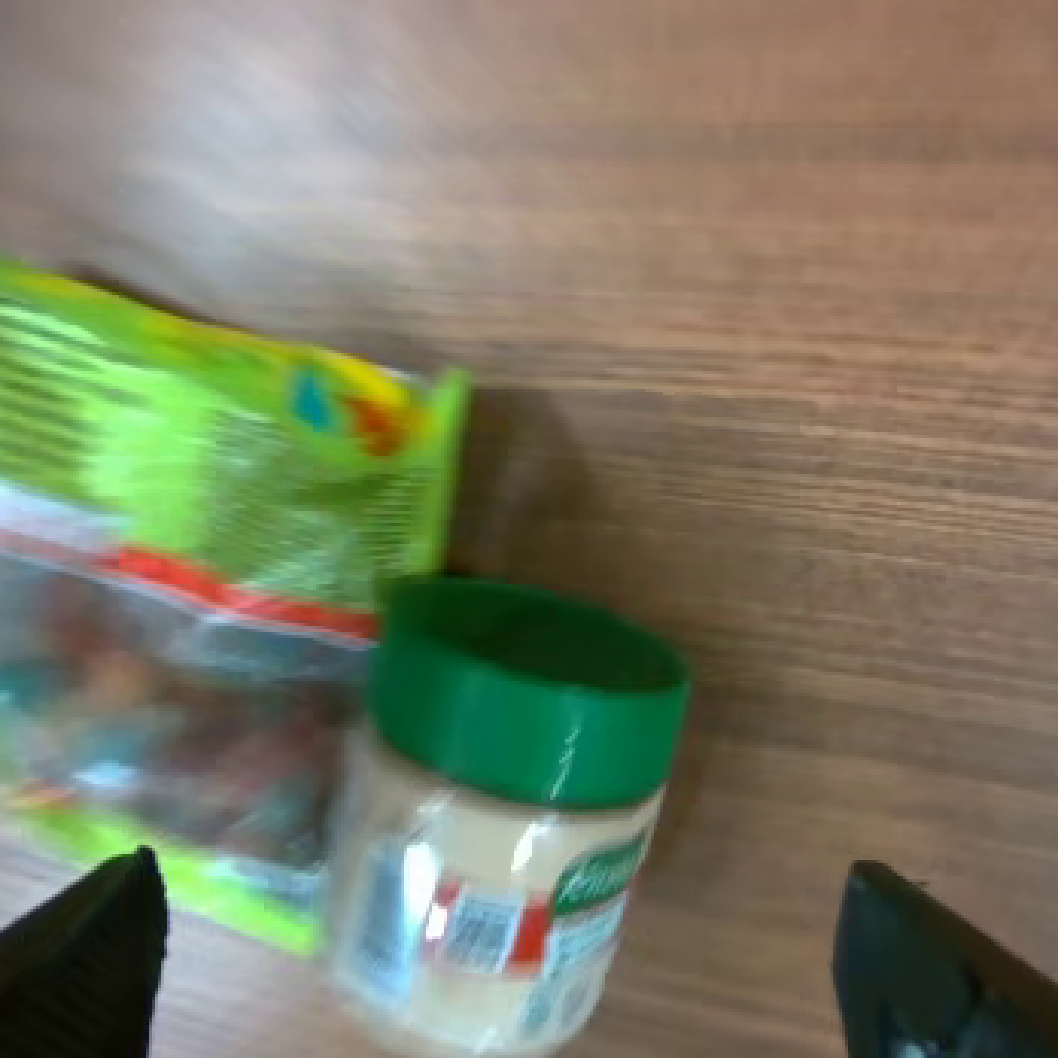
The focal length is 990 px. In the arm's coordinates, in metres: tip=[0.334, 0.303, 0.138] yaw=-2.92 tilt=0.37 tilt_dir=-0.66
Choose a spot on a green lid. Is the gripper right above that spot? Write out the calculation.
Green lid: pixel (530, 688)
Going straight down, the gripper lands at: (628, 649)
Gap right in the image ≈ -0.014 m
Gap up in the image ≈ -0.003 m
Image right, in the arm's axes = (cos(yaw), sin(yaw)) = (cos(-2.92), sin(-2.92)) = (-0.976, -0.220)
Image up, in the arm's axes = (-sin(yaw), cos(yaw)) = (0.220, -0.976)
Move = gap right × image right + gap up × image up = -0.014 × (-0.976, -0.220) + (-0.003) × (0.220, -0.976) = (0.013, 0.006) m
Target = tip + move = (0.334, 0.303) + (0.013, 0.006) = (0.347, 0.309) m
Distance to move = √(0.013² + 0.006²) = 0.014 m
Lined up (within 0.02 m)? 0.014 < 0.02, so yes
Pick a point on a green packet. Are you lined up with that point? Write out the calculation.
Green packet: pixel (186, 497)
Going straight down, the gripper lands at: (628, 649)
Gap right in the image ≈ -0.108 m
Gap up in the image ≈ 0.025 m
Image right, in the arm's axes = (cos(yaw), sin(yaw)) = (cos(-2.92), sin(-2.92)) = (-0.976, -0.220)
Image up, in the arm's axes = (-sin(yaw), cos(yaw)) = (0.220, -0.976)
Move = gap right × image right + gap up × image up = -0.108 × (-0.976, -0.220) + 0.025 × (0.220, -0.976) = (0.111, -0.001) m
Target = tip + move = (0.334, 0.303) + (0.111, -0.001) = (0.445, 0.302) m
Distance to move = √(0.111² + (-0.001)²) = 0.111 m
Lined up (within 0.02 m)? 0.111 ≥ 0.02, so no
